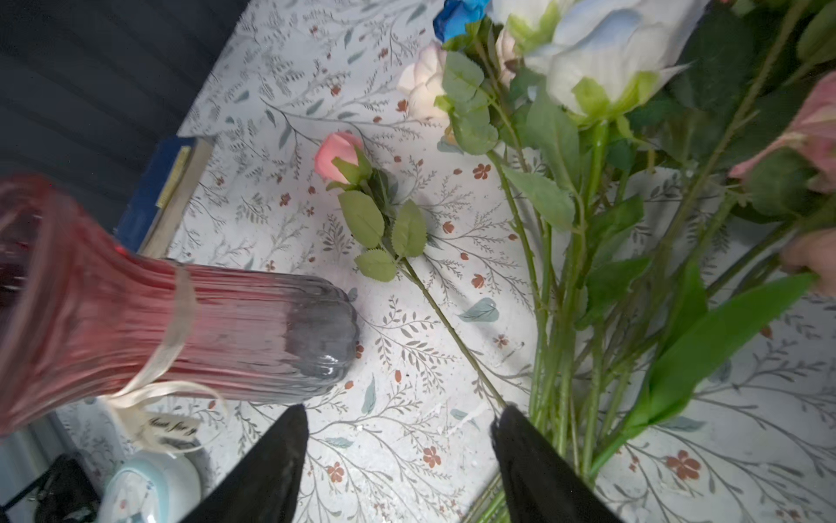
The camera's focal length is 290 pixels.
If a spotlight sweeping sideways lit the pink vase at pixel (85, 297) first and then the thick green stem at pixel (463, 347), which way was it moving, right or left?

right

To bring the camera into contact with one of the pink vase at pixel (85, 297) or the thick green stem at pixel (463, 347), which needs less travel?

the pink vase

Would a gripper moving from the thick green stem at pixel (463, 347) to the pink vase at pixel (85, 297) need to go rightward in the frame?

no

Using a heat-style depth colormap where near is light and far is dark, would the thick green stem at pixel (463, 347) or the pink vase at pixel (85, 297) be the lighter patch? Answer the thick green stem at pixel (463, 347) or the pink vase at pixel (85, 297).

the pink vase

